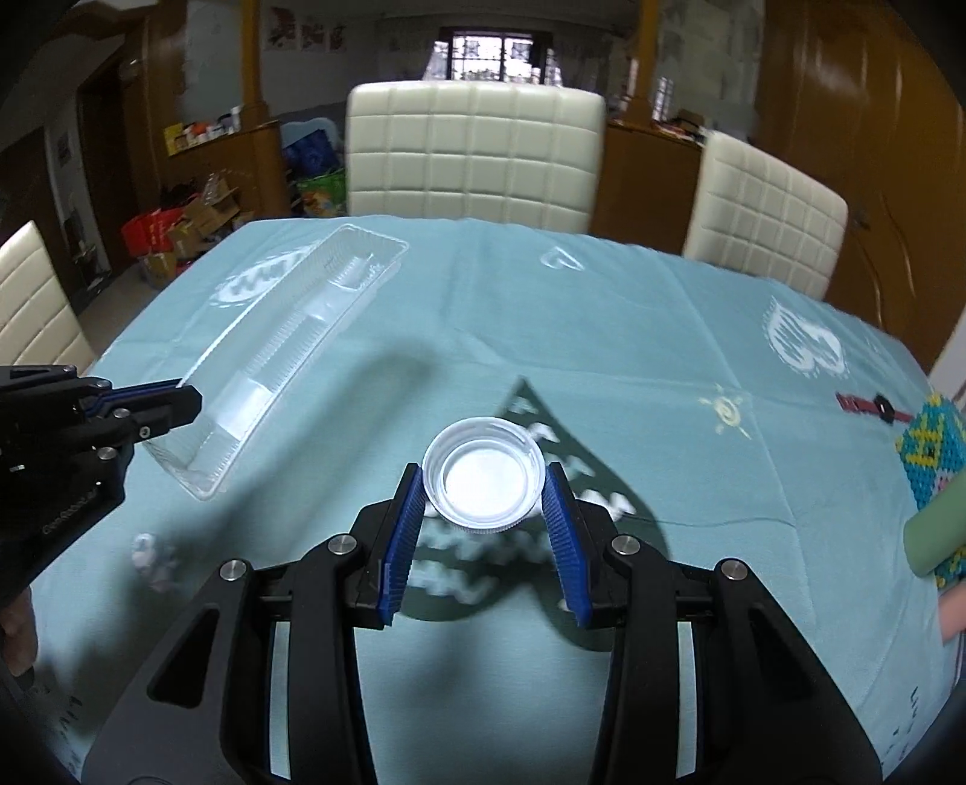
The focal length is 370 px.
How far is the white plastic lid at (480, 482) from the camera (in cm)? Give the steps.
Real size ≈ 4.0 cm
Edges: (470, 530), (495, 417)
Size in pixels = sqrt((495 - 470)^2 + (530 - 417)^2) = 116 px
Distance = focal length * real size / size in pixels = 370 * 4.0 / 116 = 12.8 cm
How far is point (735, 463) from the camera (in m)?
0.206
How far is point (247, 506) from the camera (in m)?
0.169
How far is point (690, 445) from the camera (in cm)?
21.6
